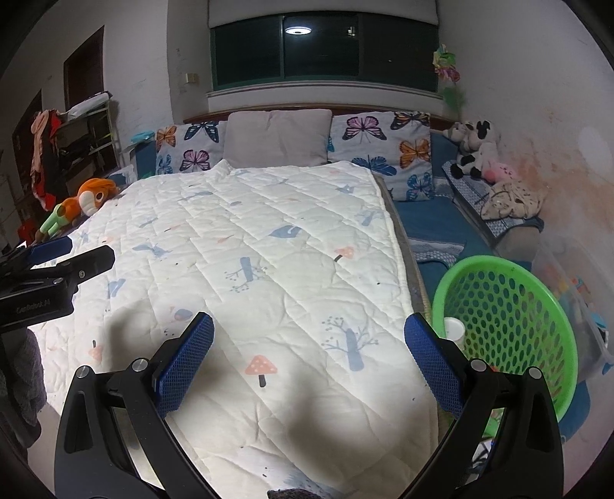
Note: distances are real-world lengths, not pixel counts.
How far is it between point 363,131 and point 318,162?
28.5cm

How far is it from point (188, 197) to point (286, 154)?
75.5cm

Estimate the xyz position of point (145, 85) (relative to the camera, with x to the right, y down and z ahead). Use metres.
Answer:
(-1.229, -1.217, 1.133)

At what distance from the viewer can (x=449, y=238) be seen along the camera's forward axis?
86.4 centimetres

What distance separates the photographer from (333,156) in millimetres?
1137

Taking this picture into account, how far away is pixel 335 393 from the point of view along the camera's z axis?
168 mm

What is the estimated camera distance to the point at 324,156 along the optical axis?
3.759ft

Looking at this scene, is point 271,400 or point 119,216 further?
point 119,216

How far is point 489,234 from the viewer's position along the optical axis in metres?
0.79

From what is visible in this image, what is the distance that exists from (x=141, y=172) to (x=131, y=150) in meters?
0.21

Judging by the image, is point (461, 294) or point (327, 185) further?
point (327, 185)

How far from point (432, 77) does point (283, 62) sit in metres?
1.33

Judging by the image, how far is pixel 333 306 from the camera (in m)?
0.24

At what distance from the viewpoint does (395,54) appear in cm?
142.5

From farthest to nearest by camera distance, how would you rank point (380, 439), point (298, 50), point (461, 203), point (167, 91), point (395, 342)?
1. point (298, 50)
2. point (167, 91)
3. point (461, 203)
4. point (395, 342)
5. point (380, 439)

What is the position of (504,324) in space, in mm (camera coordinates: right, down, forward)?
(346, 137, 296)

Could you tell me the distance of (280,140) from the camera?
3.679 ft

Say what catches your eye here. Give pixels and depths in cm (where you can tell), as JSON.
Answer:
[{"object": "clear plastic bin", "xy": [576, 292]}, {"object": "white cup", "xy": [454, 329], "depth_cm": 27.5}, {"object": "green perforated basket", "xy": [510, 315]}]
